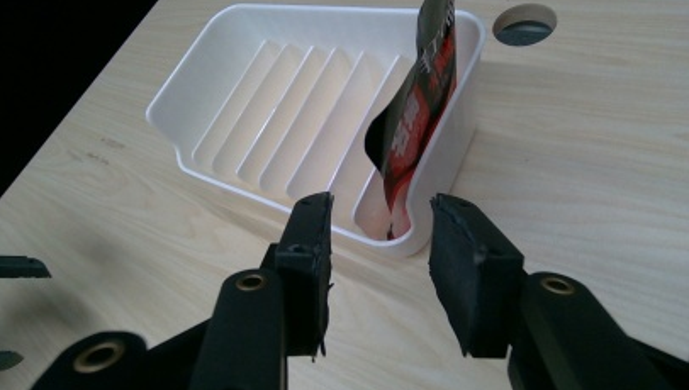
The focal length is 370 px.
Query: Point column 206, row 243 or point column 99, row 241, which one's closer?
A: point column 99, row 241 B: point column 206, row 243
Result: B
Query: What's the camera's distance to the white ribbed tray @ column 184, row 92?
A: 20.0 in B: 33.2 in C: 12.0 in D: 55.2 in
Result: C
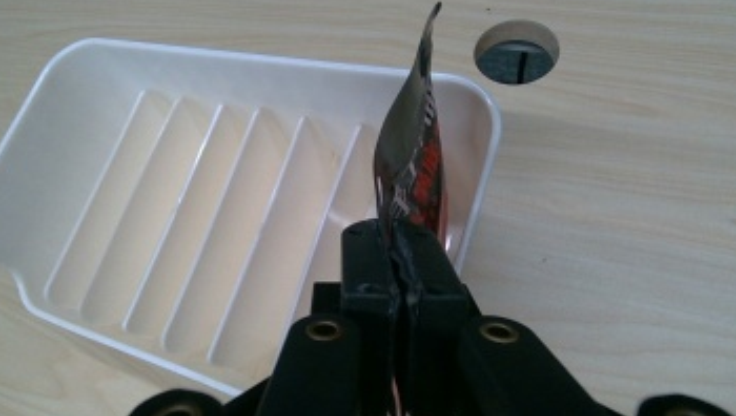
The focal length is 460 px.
Query: Point column 541, row 131 or point column 678, row 381, which one's closer?
A: point column 678, row 381 B: point column 541, row 131
Result: A
Query: What's the camera's distance to point column 154, row 125?
A: 22.7 in B: 9.8 in C: 14.9 in
Result: B
